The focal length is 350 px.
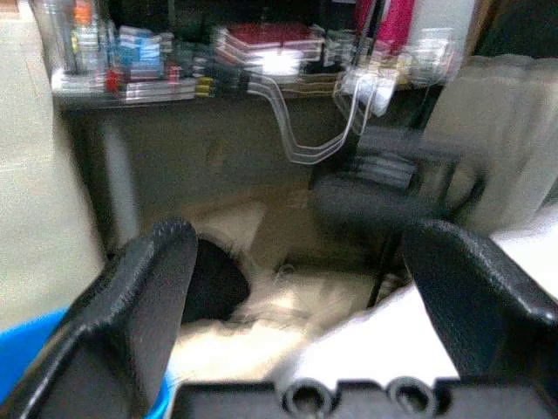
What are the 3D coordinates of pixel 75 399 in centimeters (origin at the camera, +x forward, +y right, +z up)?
(6.2, -3.6, -3.4)

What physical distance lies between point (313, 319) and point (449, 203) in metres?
0.495

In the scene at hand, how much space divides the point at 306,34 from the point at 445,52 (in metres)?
0.433

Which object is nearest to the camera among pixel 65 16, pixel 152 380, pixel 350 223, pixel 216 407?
pixel 216 407

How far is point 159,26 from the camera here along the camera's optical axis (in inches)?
36.09

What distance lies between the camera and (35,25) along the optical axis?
53.0 centimetres

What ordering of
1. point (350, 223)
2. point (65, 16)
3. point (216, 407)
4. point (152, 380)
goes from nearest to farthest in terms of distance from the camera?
point (216, 407) < point (152, 380) < point (65, 16) < point (350, 223)

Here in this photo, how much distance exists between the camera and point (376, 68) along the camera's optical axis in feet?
3.216

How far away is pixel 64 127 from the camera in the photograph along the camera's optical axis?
0.610m

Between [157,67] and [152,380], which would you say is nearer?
[152,380]

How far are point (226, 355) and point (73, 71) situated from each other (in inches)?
29.06

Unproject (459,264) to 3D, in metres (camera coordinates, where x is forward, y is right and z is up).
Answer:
(0.077, 0.039, -0.013)

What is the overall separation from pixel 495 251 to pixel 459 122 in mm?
949

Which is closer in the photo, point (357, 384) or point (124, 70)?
point (357, 384)

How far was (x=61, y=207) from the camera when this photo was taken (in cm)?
66.5

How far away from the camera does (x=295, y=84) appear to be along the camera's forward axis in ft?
2.760

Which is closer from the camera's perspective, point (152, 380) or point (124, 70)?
point (152, 380)

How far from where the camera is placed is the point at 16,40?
523 millimetres

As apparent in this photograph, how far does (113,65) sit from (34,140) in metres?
0.205

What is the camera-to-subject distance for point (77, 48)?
26.72 inches

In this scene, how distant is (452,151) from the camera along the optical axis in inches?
34.29

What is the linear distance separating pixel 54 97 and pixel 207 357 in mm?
691

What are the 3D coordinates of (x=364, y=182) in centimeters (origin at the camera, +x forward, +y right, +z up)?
(93.7, 22.4, 6.0)
